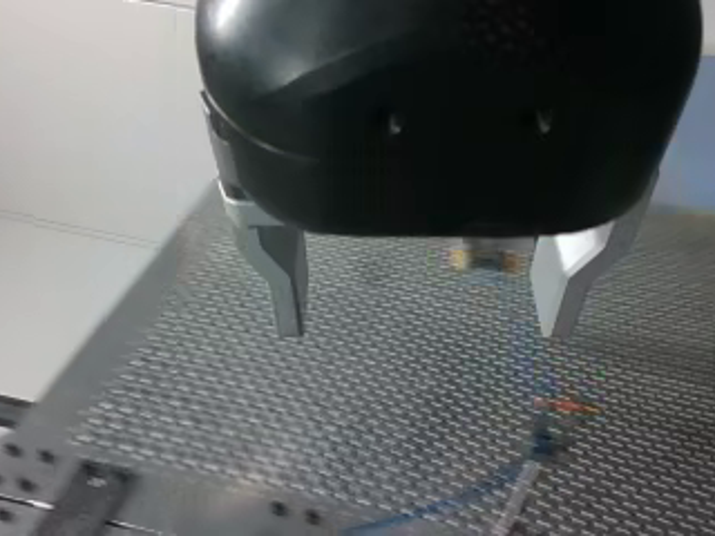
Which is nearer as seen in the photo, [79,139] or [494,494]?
[494,494]

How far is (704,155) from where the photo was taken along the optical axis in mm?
1041

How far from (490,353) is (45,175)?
1.568 meters

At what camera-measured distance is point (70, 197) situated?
1.933 metres

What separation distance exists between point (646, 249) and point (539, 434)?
541 millimetres

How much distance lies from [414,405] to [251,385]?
167 millimetres

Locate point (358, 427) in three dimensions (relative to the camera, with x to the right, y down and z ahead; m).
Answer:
(0.001, 0.156, 0.659)

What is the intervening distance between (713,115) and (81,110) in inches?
56.94

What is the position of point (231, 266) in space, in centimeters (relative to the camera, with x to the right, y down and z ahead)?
(-15.6, -0.1, 84.1)

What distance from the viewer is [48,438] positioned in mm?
615

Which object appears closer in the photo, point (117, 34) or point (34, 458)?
point (34, 458)

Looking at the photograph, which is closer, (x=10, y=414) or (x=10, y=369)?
(x=10, y=414)

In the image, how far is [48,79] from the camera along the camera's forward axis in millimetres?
1723

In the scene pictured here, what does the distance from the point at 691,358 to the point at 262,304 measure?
0.503 m

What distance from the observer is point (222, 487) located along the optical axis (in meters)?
0.591

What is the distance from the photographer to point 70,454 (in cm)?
60.4

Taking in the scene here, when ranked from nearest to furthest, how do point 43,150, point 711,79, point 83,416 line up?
point 83,416, point 711,79, point 43,150

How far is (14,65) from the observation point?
172.8 cm

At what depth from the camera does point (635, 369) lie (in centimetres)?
76.0

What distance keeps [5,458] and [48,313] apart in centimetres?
122.5

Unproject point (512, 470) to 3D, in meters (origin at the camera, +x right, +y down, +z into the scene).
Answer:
(0.147, 0.191, 0.634)

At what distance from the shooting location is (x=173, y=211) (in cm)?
187.1

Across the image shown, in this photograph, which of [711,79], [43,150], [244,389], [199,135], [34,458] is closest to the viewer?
[34,458]
